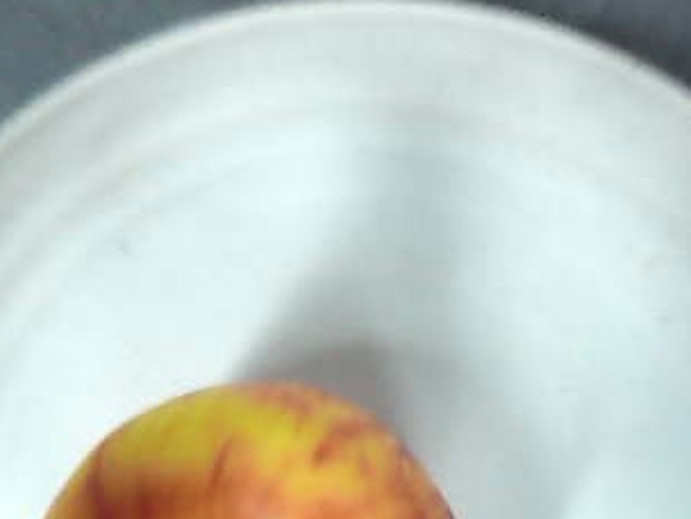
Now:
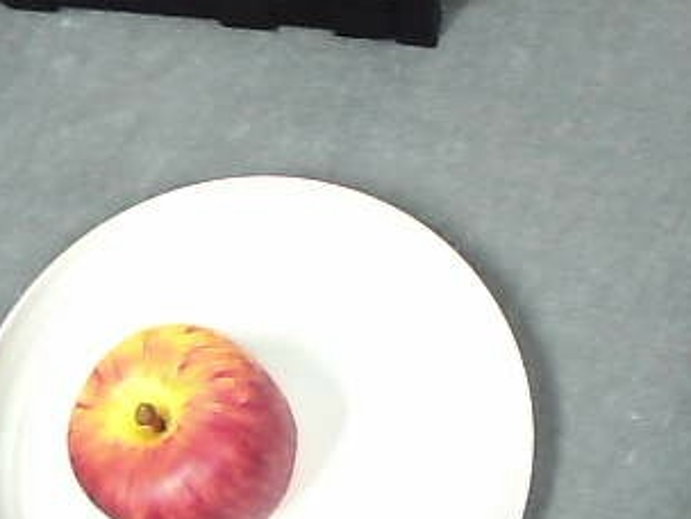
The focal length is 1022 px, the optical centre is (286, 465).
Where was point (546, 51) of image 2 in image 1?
out of view
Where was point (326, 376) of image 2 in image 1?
[506, 432]
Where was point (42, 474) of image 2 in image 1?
out of view
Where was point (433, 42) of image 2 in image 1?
out of view
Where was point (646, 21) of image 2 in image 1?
out of view
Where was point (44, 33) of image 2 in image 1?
out of view
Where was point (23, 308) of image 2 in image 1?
out of view
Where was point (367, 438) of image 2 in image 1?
out of view
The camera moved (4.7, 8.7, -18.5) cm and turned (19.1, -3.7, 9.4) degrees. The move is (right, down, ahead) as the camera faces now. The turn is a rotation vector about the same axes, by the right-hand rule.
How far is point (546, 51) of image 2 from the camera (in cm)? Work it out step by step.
In image 1: out of view, so can't triangulate
Depth ~ 40.2 cm
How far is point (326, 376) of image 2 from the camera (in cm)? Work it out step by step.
In image 1: (506, 432)
Lens distortion: small
Without the rotation = (506, 432) rotated by (-19.1, 3.7, -9.4) degrees = (607, 739)
Shift in y = 739 - 376 = 363 px
Pixels from centre = 739 - 465 = 274 px
Depth = (focal length * move down - pixels from centre * move ahead) / shift = (1022 * 8.7 - 274 * (-18.5)) / 363 = (8891.4 - (-5069)) / 363 = 13960.4 / 363 = 38.5 cm
